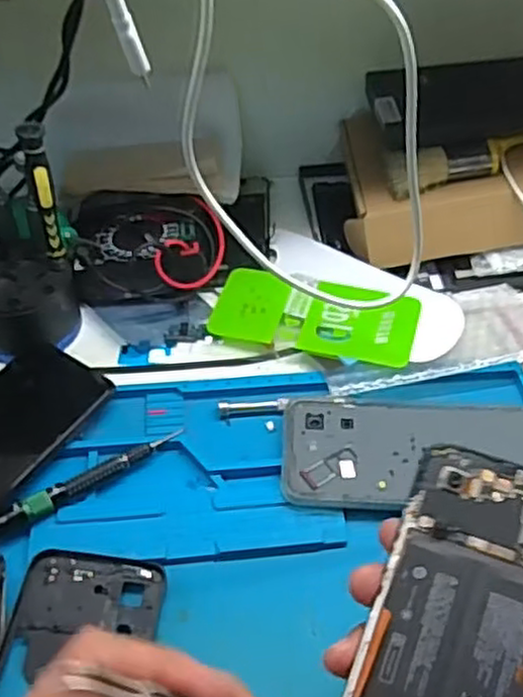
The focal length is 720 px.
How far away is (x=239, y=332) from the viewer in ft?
1.82

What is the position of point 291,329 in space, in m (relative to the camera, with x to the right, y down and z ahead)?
(0.023, -0.014, 0.549)

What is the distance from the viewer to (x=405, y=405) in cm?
50.0

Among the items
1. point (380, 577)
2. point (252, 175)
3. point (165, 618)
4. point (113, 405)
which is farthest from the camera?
point (252, 175)

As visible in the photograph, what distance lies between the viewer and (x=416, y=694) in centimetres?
29.4

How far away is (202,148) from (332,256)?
137 mm

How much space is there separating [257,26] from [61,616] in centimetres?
48.7

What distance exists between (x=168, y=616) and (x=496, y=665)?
7.58 inches

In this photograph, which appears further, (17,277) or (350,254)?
(350,254)

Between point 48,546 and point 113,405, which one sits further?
point 113,405

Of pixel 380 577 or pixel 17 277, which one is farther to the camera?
pixel 17 277

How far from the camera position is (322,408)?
1.630ft

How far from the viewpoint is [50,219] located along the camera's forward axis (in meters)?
0.50

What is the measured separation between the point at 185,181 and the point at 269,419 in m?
0.22

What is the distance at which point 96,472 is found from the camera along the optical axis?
46.1cm

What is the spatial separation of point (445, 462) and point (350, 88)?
43.2 centimetres

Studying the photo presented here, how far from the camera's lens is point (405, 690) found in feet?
0.97

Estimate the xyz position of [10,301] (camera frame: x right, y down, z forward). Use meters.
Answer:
(-0.173, -0.032, 0.510)

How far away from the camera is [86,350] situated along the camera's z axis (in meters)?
0.55

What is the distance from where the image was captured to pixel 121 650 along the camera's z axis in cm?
23.9

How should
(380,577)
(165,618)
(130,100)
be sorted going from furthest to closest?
(130,100), (165,618), (380,577)

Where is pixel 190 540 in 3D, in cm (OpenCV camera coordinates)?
(-4.3, 11.7, 43.7)

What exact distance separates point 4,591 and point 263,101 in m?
0.46
